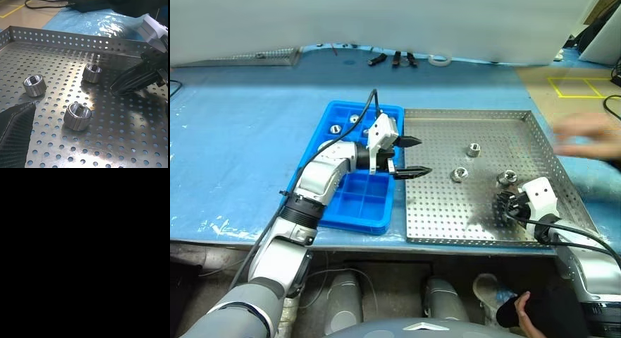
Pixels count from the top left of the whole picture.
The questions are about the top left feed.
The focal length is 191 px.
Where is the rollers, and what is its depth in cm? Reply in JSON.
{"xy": [77, 116], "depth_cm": 25.2}
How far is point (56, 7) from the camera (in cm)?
76.0
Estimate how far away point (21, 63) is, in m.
0.407
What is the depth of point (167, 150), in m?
0.239
